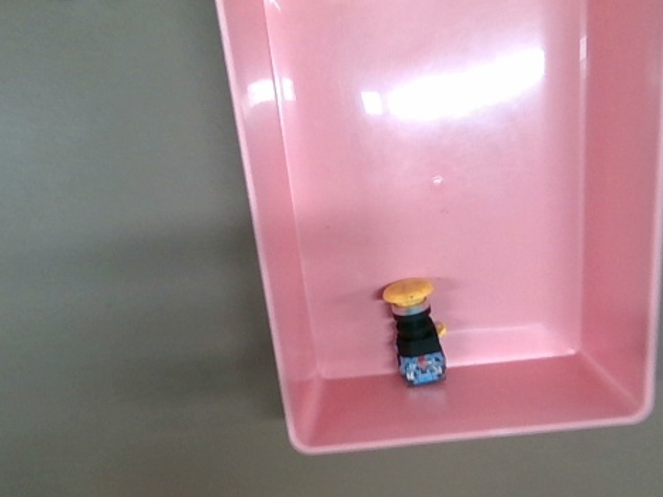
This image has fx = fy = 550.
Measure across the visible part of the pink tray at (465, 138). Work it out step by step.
Physical size ≈ 24.3 cm
Opposite edges: (254, 220), (662, 220)
Size in pixels = 662 - 254 = 408 px
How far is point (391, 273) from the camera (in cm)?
43.5
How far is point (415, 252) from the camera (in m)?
0.428
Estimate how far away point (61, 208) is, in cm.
41.9
